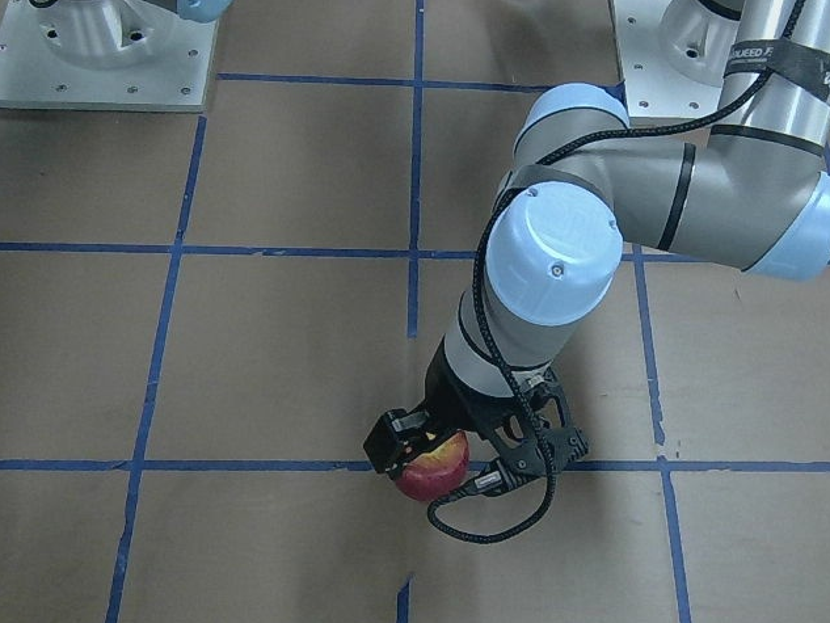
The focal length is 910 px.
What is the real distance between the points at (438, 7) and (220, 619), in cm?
77.7
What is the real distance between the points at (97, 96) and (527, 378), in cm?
70.2
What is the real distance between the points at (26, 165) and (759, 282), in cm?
80.8
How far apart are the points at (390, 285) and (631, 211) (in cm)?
40.1
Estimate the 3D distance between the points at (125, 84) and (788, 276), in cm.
79.2
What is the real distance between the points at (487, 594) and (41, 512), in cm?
40.4
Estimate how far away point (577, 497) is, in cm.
84.5
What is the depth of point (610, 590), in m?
0.804
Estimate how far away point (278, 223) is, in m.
0.983
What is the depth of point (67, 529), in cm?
80.6
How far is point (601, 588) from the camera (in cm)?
80.4
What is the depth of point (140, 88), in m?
1.052
